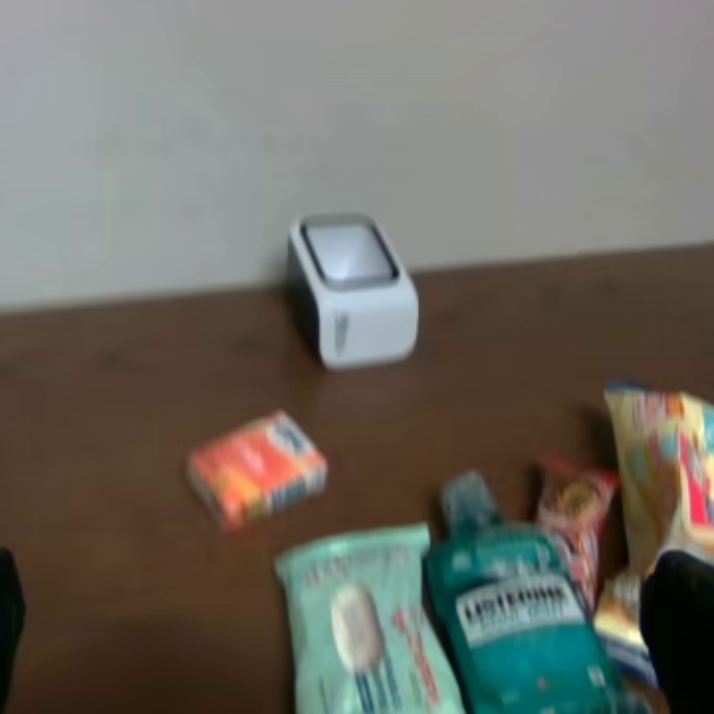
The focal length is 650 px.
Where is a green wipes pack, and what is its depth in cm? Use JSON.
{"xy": [373, 671], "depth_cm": 28.4}
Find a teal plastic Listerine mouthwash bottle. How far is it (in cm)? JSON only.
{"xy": [532, 663], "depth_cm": 29.0}
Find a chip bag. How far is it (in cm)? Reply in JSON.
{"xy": [713, 463], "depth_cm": 40.7}
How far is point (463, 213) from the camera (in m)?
0.701
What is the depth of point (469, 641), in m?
0.309
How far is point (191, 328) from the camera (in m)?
0.579
